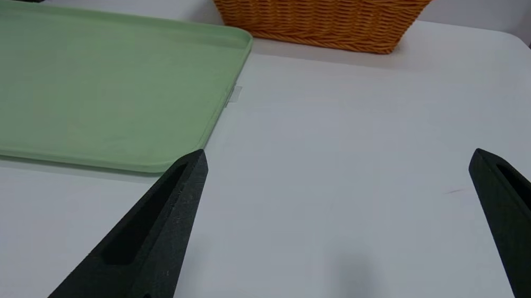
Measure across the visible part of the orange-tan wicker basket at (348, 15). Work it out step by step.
Actual span ≈ 24.3 cm
Edge pixels: (222, 17), (416, 17)
Apparent span = 416 − 222 = 194 px
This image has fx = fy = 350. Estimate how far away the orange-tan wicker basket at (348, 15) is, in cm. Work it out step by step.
Depth = focal length × actual span ÷ apparent span = 350 × 24.3 ÷ 194 = 43.8 cm
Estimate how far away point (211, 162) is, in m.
0.27
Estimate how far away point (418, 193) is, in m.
0.27
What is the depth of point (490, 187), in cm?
10.4
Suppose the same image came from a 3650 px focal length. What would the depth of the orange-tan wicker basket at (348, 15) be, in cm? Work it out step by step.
Depth = focal length × actual span ÷ apparent span = 3650 × 24.3 ÷ 194 = 457.2 cm
